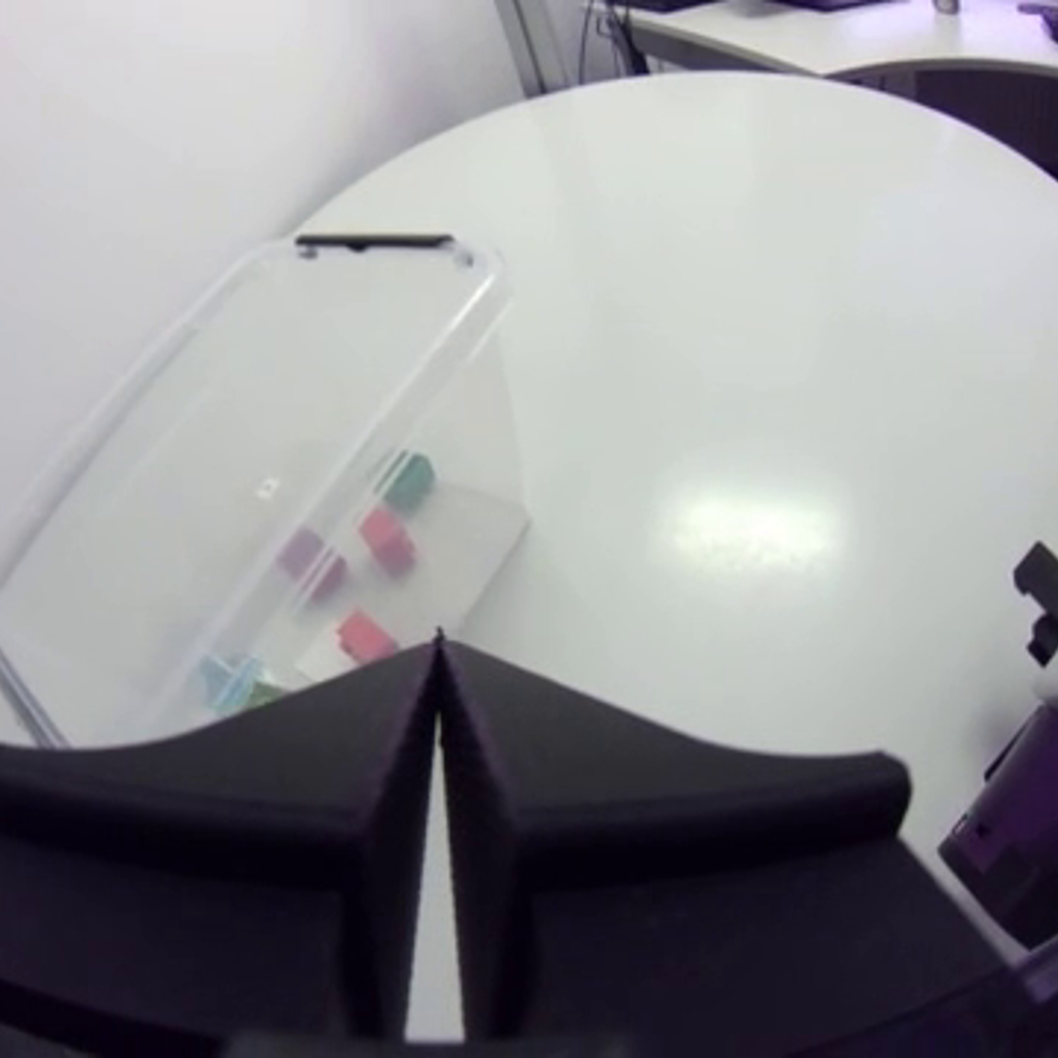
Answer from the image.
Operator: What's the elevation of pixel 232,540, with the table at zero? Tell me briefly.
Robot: It's 0.057 m up.
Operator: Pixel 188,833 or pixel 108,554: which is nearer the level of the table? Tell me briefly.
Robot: It's pixel 108,554.
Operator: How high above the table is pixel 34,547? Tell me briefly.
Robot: Its height is 0.157 m.
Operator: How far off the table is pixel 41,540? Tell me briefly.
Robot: It's 0.156 m up.
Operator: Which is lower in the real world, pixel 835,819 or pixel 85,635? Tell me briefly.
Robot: Pixel 85,635 is lower.
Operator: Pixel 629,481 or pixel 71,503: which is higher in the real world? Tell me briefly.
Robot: It's pixel 71,503.
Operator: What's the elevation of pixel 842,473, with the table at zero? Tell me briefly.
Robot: It's 0.000 m up.
